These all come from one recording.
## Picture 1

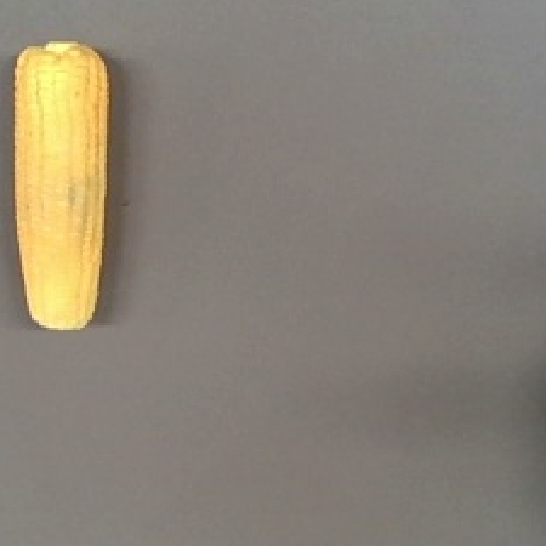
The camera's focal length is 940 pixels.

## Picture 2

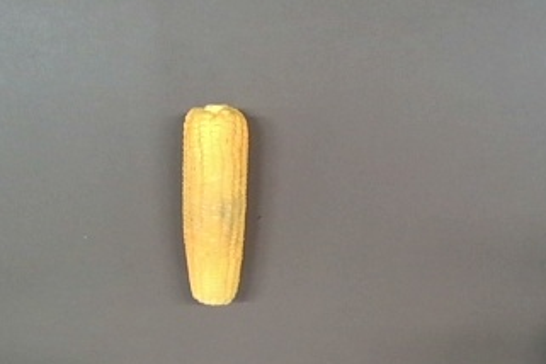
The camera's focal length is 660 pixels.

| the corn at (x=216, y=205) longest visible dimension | 0.16 m |
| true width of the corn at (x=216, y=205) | 0.05 m |
